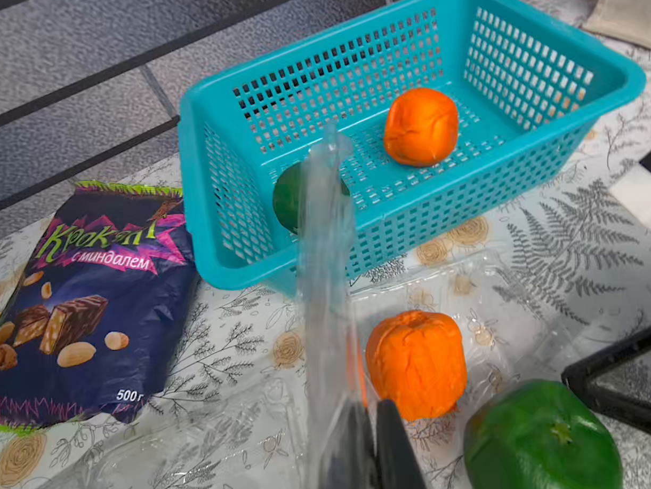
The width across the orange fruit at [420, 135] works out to 2.7 in.
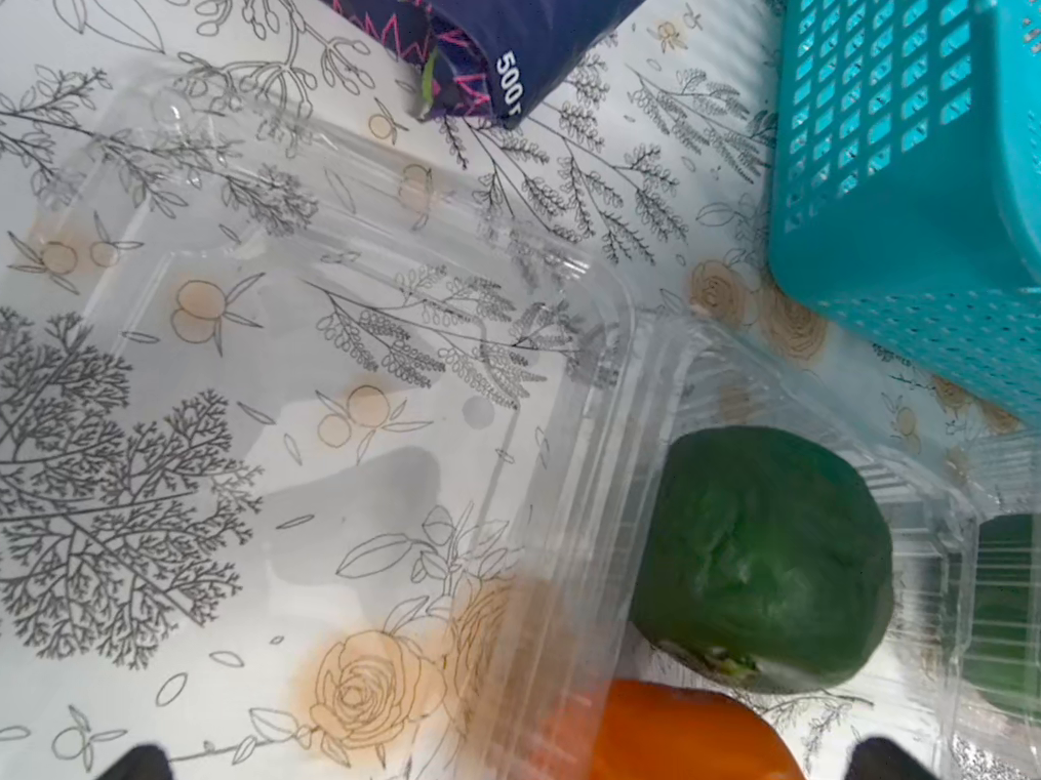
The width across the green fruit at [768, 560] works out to 2.4 in.
